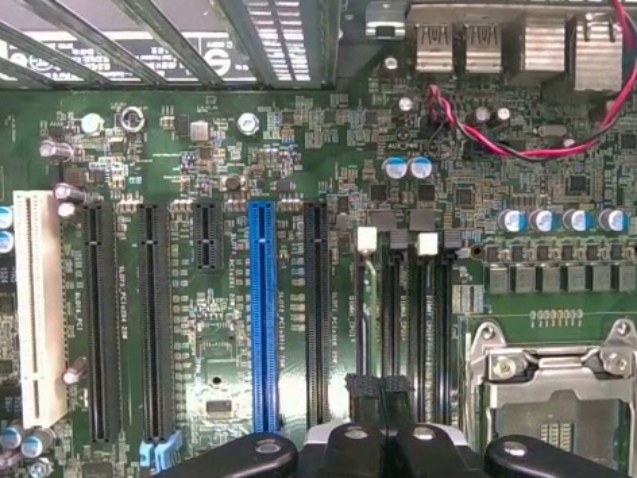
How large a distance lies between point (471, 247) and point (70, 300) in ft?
0.519

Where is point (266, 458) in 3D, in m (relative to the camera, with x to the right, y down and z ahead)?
(-0.009, 0.038, 0.093)

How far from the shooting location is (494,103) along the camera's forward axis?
8.03 inches

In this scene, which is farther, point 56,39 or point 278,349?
point 278,349

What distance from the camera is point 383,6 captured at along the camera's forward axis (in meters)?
0.171

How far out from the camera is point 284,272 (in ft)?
0.692

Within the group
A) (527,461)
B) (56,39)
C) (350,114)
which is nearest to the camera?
(527,461)

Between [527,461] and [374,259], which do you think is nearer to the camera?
[527,461]

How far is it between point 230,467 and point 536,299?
6.25 inches

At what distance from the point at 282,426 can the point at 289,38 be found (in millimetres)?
149

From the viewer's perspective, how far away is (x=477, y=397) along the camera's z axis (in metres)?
0.211

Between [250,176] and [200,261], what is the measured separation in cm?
3.8

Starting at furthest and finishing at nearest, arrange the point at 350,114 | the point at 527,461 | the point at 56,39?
the point at 350,114 > the point at 56,39 > the point at 527,461

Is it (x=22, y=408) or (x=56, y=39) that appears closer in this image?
(x=56, y=39)

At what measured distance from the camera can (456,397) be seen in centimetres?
21.3

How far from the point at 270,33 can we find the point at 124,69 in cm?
7.1

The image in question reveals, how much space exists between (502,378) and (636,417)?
61mm

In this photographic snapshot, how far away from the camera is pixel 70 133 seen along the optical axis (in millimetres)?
208

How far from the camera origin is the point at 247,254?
8.29 inches

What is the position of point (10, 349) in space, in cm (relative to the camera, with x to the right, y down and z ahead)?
(-11.9, 4.3, 21.4)

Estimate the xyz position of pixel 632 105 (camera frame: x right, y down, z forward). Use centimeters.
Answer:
(12.7, -5.4, 20.4)

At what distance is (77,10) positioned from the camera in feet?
0.410

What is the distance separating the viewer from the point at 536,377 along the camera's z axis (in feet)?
0.670
